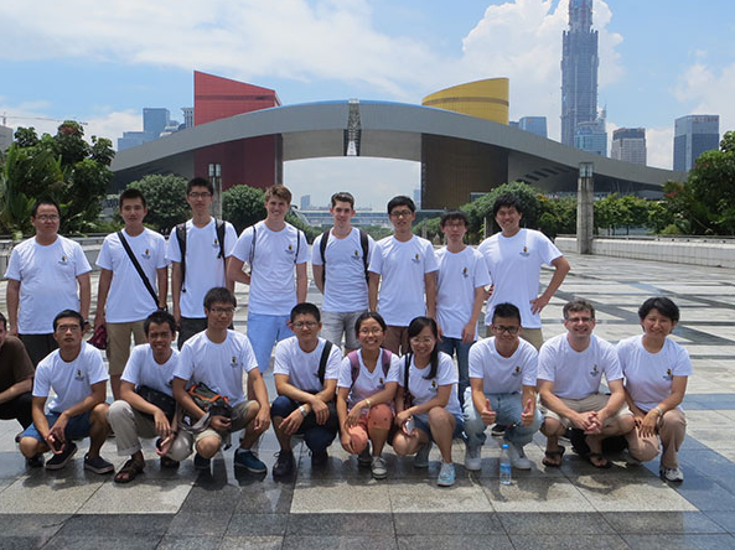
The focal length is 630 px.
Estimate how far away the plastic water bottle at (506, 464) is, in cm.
365.5
